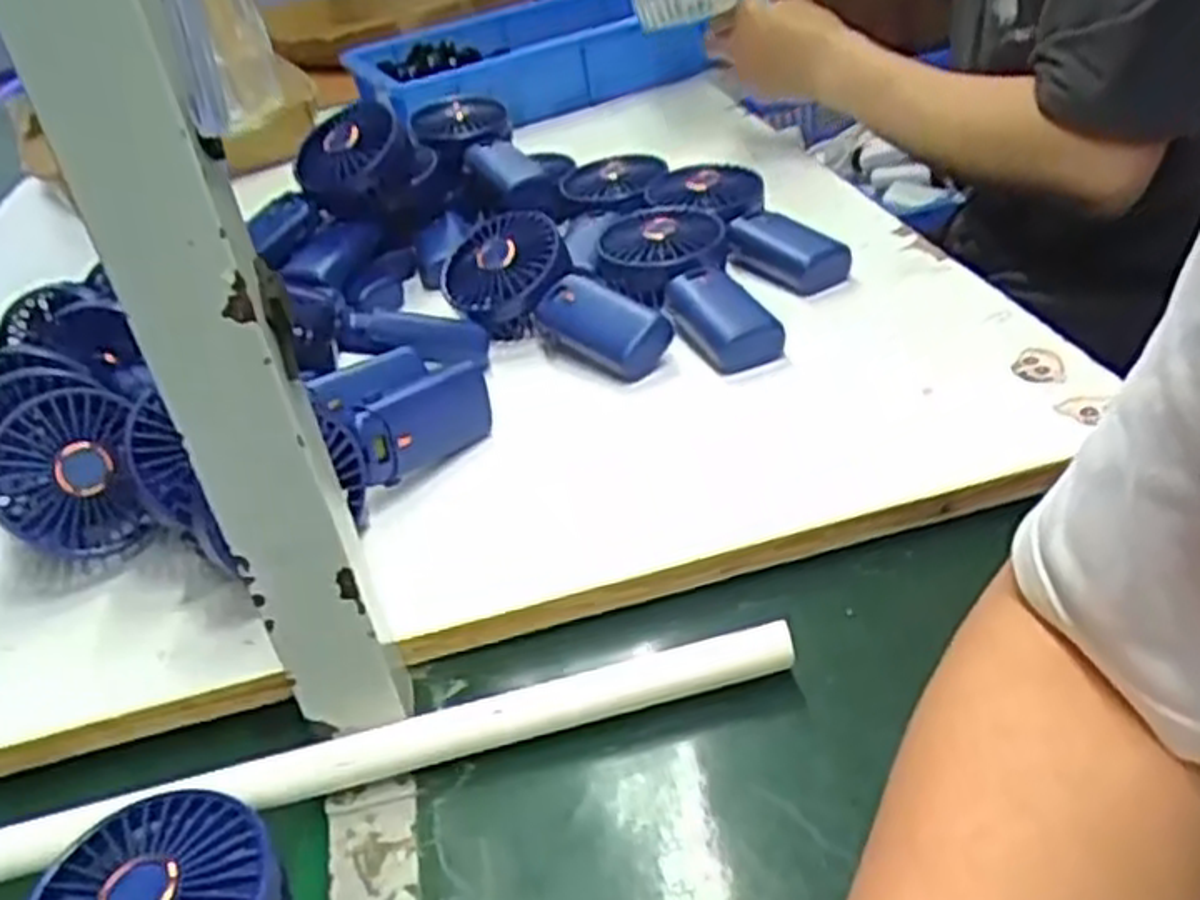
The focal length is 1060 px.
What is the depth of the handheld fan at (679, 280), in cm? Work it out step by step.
Opposite edges: (612, 219), (782, 355)
Physical span ~ 14.3 cm
Apparent span = sqrt((782 - 612)**2 + (355 - 219)**2) = 218 px
Distance = focal length * physical span / apparent span = 1060 * 14.3 / 218 = 69.5 cm
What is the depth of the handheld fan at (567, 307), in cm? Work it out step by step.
Opposite edges: (465, 235), (649, 374)
Physical span ~ 15.3 cm
Apparent span = sqrt((649 - 465)**2 + (374 - 235)**2) = 231 px
Distance = focal length * physical span / apparent span = 1060 * 15.3 / 231 = 70.2 cm
